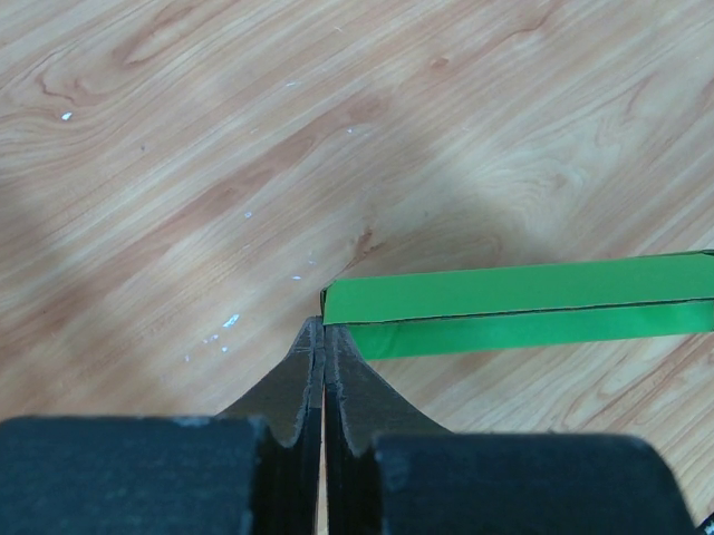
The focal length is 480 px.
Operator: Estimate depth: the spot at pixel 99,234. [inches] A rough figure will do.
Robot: Its depth is about 9 in.
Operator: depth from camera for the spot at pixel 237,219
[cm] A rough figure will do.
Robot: About 24 cm from the camera.
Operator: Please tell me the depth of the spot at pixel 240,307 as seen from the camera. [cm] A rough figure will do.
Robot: About 23 cm from the camera.
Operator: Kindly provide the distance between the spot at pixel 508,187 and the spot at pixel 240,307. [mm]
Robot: Straight line: 150 mm.
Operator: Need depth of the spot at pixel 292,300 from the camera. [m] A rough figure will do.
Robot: 0.24 m.
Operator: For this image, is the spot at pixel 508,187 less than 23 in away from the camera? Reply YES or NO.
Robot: YES
